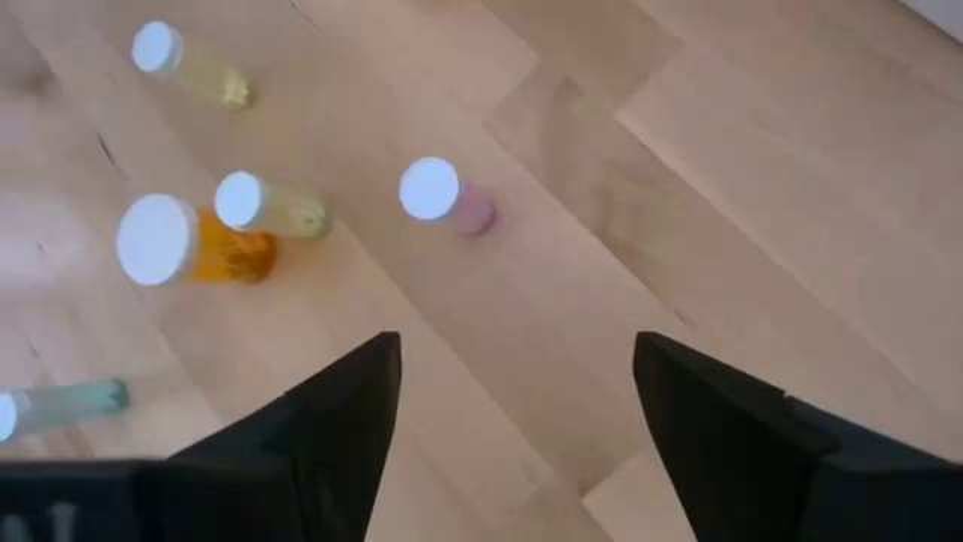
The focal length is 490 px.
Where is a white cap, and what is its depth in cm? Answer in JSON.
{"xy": [158, 225], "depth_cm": 23.1}
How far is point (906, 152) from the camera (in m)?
0.203
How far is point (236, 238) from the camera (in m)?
0.262
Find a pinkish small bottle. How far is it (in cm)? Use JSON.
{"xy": [443, 197], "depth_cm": 19.7}
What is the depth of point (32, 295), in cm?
35.0
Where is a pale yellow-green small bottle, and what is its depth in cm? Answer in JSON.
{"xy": [169, 57], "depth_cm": 24.7}
